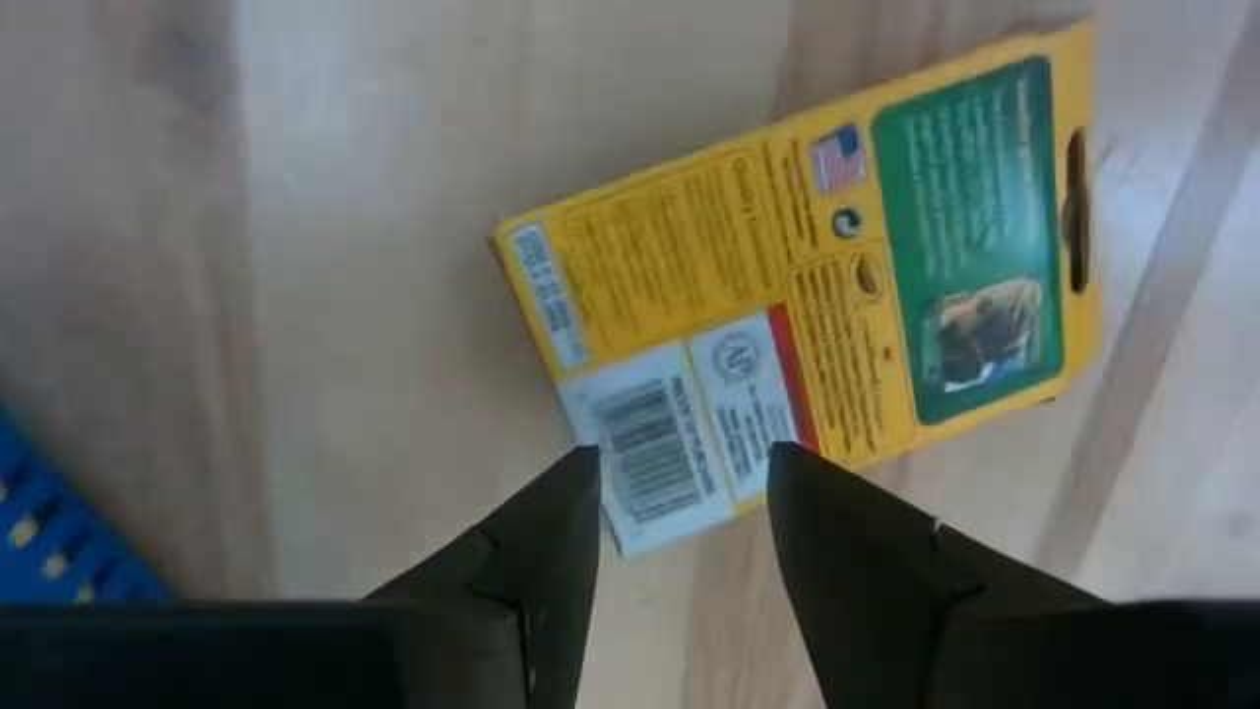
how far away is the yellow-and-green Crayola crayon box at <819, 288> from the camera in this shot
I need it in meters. 0.113 m.
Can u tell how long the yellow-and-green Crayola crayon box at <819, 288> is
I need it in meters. 0.103 m.
